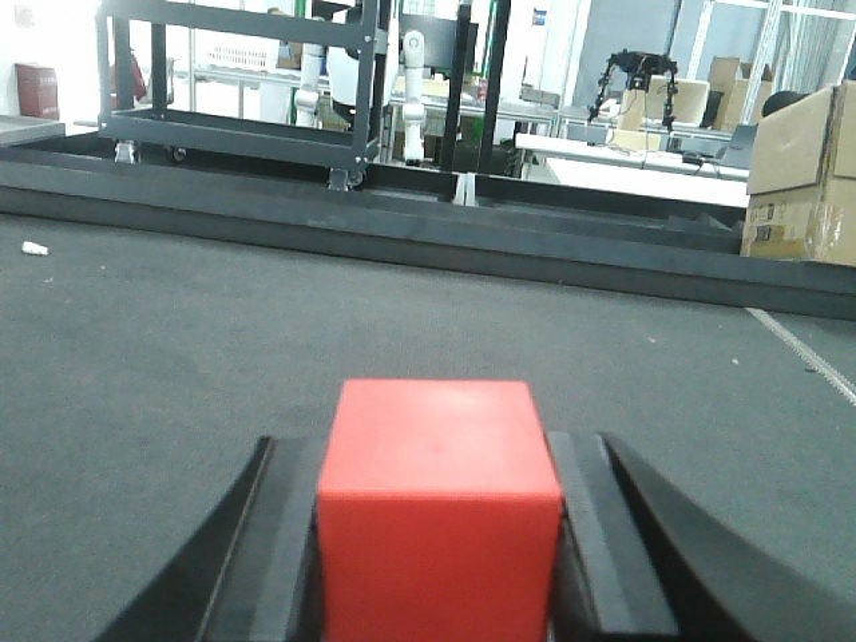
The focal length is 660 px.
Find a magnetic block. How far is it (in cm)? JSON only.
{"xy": [442, 494], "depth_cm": 8.8}
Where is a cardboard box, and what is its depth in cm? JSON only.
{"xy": [800, 214], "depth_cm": 98.1}
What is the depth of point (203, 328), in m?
0.71
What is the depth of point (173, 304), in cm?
76.3
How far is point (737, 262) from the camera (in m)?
0.95
